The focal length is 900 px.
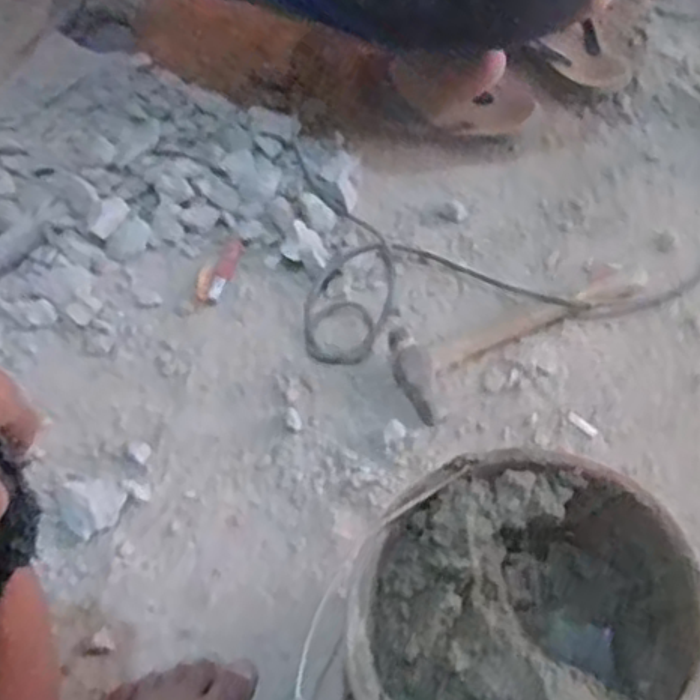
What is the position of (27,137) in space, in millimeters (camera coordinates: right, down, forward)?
(-361, -240, 1042)

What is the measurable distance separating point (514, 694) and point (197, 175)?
64.9 centimetres

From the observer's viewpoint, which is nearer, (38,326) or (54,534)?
(54,534)

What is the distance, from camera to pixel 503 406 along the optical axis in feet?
2.840

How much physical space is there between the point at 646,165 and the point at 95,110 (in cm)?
64.2

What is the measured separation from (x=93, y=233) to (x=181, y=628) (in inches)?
16.93

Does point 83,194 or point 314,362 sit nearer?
point 314,362

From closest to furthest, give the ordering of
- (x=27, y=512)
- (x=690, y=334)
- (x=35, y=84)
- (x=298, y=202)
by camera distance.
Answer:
1. (x=27, y=512)
2. (x=690, y=334)
3. (x=298, y=202)
4. (x=35, y=84)

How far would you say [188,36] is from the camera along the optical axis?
3.958ft

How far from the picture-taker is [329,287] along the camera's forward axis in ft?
3.066

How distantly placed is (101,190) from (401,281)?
340 millimetres

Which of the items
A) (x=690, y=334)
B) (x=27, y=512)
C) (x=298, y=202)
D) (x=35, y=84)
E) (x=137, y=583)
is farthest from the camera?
(x=35, y=84)

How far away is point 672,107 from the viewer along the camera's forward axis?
1.052 m

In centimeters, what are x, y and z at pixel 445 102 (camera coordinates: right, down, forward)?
(10.7, -27.7, 99.1)

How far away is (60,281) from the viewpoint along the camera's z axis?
95.9 centimetres

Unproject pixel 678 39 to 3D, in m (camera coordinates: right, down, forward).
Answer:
(0.425, -0.403, 1.120)

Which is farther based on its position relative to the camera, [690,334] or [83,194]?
[83,194]

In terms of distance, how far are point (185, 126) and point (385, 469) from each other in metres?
0.473

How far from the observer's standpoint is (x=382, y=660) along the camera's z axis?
627mm

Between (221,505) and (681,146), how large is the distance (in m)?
0.660

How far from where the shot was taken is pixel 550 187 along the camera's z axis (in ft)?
3.268

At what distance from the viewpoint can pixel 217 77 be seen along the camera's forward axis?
119.9cm

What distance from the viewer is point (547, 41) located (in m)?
1.090
